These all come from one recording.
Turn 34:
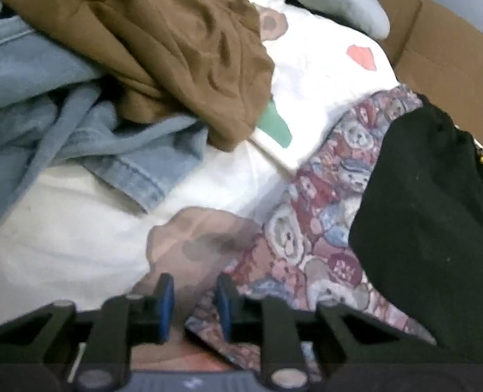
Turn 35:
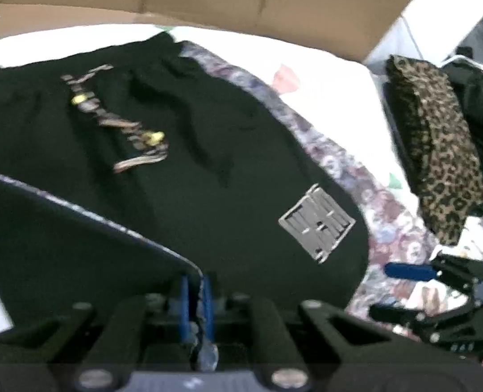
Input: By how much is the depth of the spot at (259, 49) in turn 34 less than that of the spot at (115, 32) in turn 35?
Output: 0.143 m
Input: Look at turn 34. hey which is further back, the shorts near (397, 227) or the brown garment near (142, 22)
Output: the shorts
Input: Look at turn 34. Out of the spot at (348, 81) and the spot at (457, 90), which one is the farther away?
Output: the spot at (457, 90)
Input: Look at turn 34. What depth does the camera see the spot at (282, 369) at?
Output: 0.065 m
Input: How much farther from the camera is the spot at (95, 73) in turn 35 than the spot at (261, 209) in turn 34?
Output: 0.162 m
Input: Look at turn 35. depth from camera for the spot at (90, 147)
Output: 0.356 m
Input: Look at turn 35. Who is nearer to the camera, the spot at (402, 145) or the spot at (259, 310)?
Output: the spot at (259, 310)
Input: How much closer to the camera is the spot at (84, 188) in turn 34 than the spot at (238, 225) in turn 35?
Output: 0.167 m
